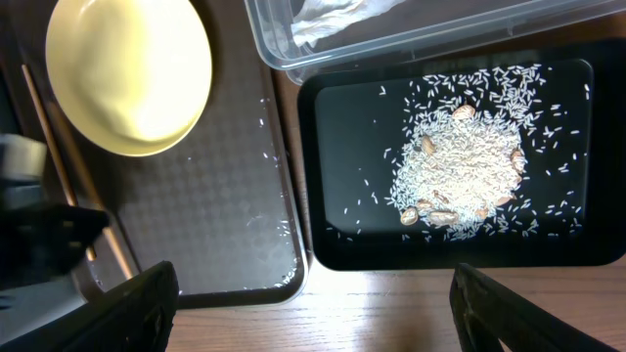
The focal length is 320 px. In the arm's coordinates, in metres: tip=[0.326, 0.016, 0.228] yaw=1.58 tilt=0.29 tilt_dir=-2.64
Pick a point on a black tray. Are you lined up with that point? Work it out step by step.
Black tray: at (379, 249)
Where the gripper would land: (344, 169)
Offset right in the image ≈ 0.039 m
Offset up in the image ≈ -0.084 m
Image right, in the arm's axes = (cos(yaw), sin(yaw)) = (cos(1.58), sin(1.58)) = (-0.009, 1.000)
Image up, in the arm's axes = (-sin(yaw), cos(yaw)) = (-1.000, -0.009)
Move = offset right × image right + offset up × image up = 0.039 × (-0.009, 1.000) + (-0.084) × (-1.000, -0.009) = (0.084, 0.040) m
Target = tip + move = (0.326, 0.016) + (0.084, 0.040) = (0.410, 0.056) m
Length of the move = √(0.084² + 0.040²) = 0.093 m
Lined up (within 0.02 m)? 0.093 ≥ 0.02, so no
